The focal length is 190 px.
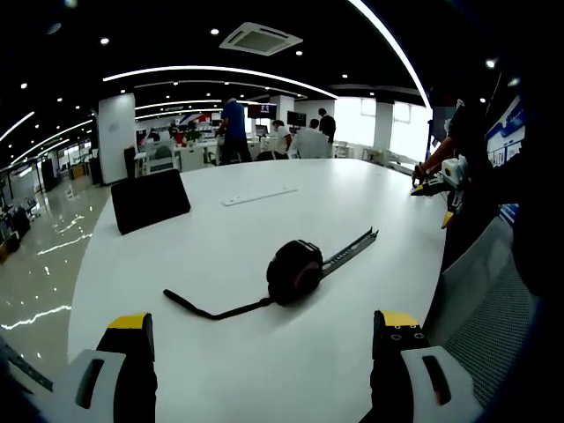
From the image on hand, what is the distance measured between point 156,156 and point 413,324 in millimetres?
3077

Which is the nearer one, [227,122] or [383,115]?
[227,122]

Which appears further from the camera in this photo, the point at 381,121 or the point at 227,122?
the point at 381,121

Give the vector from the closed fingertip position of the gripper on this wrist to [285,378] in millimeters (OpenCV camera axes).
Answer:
(10, 121, 49)

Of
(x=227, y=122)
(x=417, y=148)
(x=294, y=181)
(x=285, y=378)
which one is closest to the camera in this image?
(x=285, y=378)

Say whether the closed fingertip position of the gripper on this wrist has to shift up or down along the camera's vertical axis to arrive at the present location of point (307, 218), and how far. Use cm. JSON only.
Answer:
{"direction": "up", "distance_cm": 7.3}

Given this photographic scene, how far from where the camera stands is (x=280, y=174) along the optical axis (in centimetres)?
95.0

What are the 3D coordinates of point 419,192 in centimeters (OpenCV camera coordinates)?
(45.8, -10.0, 45.4)

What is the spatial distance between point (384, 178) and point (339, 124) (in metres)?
5.88

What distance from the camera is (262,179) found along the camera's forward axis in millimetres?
845

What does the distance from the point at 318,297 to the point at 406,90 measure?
19.341 ft

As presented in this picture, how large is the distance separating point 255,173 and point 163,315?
825mm

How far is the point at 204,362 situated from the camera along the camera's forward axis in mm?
174

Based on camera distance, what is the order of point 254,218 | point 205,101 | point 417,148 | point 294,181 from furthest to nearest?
point 205,101
point 417,148
point 294,181
point 254,218

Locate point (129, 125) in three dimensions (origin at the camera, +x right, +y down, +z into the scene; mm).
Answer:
(-3695, -2552, 3295)

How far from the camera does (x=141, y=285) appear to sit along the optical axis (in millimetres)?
264

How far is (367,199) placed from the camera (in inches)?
27.17

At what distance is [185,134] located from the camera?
2.94 metres

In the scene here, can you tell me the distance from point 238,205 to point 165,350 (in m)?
0.46

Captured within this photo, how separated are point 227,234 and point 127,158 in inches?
195.83

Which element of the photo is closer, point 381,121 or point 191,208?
point 191,208

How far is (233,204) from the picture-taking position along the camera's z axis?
1.891 ft

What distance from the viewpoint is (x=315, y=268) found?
0.26 metres

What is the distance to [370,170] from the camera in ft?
4.22

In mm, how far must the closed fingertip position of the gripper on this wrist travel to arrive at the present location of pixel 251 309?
157

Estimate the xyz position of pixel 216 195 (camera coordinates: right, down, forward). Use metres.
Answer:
(-0.204, -0.105, 0.649)

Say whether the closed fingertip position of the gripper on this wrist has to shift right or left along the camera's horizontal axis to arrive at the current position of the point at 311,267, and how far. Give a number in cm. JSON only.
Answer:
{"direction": "right", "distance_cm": 5.0}
